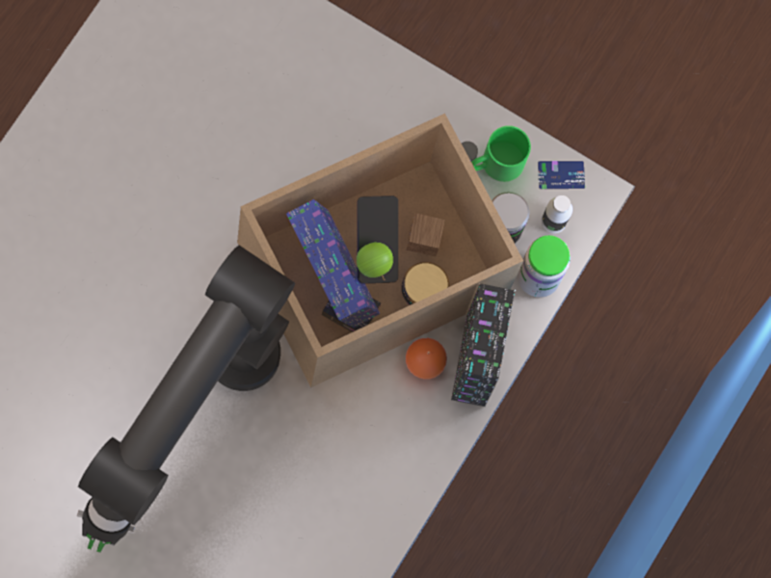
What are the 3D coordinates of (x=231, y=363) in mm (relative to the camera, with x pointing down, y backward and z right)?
(132, -4902, -271)

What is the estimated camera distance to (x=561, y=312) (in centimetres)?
584.2

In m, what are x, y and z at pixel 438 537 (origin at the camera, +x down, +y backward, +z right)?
(0.507, -5.693, 0.107)

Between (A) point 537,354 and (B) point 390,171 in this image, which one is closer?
(B) point 390,171

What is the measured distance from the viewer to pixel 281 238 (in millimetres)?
5041

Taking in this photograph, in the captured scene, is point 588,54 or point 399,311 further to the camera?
point 588,54

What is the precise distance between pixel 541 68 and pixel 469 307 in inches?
44.77

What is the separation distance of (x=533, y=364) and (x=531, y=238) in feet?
2.523

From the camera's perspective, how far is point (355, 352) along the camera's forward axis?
4.870 m

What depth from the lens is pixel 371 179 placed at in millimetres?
5022

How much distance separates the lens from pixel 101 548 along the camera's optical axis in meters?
4.737

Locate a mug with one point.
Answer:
(505, 154)

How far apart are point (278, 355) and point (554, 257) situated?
521 millimetres

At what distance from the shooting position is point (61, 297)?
16.345 ft

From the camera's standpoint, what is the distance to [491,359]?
188.80 inches

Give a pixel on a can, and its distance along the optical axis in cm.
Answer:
[423, 281], 500.3 cm

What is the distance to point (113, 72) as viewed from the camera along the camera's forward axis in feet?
16.744

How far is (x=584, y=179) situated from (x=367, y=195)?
1.318 feet

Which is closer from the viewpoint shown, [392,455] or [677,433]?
[392,455]
